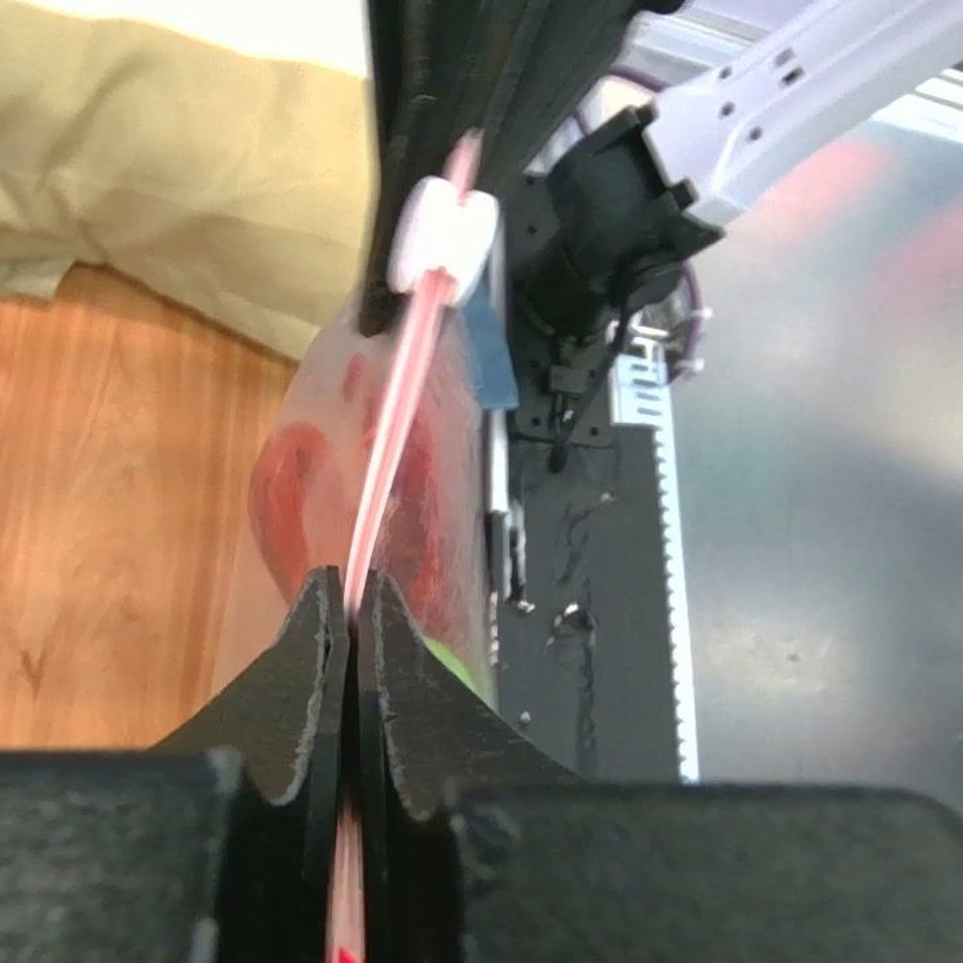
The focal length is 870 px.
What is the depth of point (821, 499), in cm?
59.0
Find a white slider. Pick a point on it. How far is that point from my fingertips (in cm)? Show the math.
Where the fingertips would meet: at (354, 600), depth ≈ 14.9 cm
White slider: at (444, 236), depth ≈ 13.0 cm
Forward = object depth − fingertip depth = 13.0 − 14.9 = -1.9 cm
Right of the fingertips ≈ 1.4 cm
Down from the fingertips ≈ -5.7 cm
Total distance = √(forward² + right² + down²) = √((-1.9)² + 1.4² + (-5.7)²) = 6.2 cm
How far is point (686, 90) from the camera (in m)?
0.426
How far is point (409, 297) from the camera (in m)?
0.135
